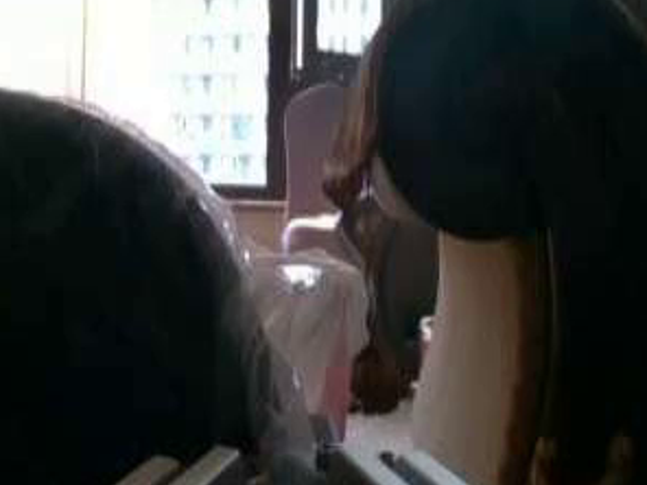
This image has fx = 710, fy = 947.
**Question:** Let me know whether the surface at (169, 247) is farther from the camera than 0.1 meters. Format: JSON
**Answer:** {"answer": true}

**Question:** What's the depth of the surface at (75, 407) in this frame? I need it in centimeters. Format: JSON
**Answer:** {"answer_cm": 21.5}

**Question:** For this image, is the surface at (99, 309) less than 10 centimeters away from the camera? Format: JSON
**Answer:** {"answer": false}

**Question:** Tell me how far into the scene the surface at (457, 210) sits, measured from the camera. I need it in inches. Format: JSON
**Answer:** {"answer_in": 29.5}

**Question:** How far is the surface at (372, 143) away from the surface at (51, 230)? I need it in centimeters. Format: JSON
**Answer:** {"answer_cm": 51.8}

